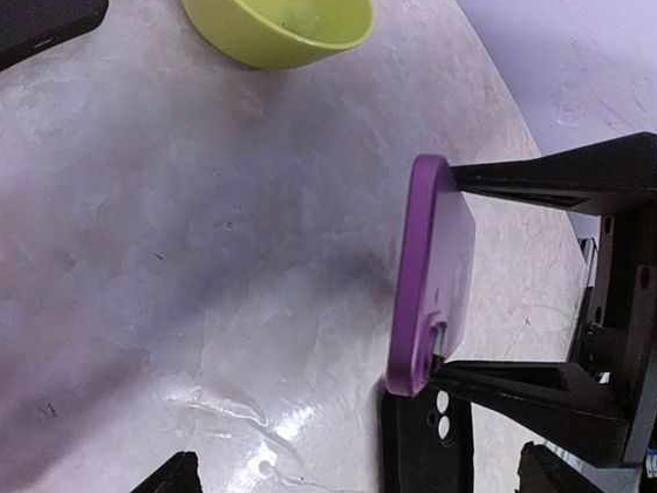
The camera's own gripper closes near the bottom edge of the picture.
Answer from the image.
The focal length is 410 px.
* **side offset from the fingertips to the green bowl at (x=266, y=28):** Left by 1.5 in
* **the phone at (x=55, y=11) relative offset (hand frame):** Left by 5.1 in, up by 5.3 in, forward by 3.7 in
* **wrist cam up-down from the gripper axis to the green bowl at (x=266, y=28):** Up by 4.4 in
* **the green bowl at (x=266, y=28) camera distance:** 6.0 in
